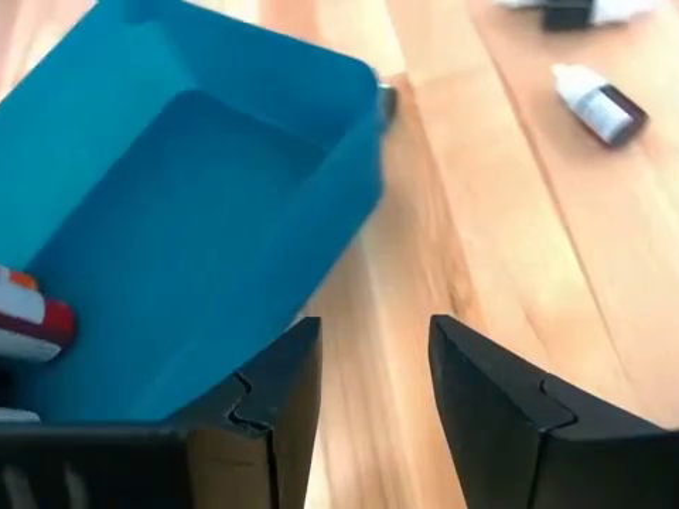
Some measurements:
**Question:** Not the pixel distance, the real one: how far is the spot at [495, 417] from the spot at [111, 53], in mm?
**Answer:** Somewhere around 283 mm.

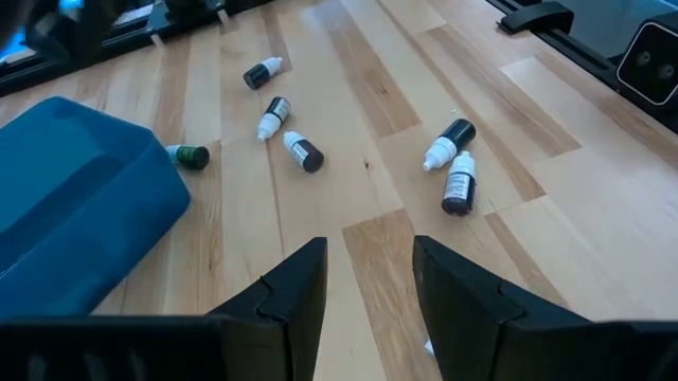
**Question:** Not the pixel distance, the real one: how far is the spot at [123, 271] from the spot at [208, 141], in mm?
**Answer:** Somewhere around 142 mm.

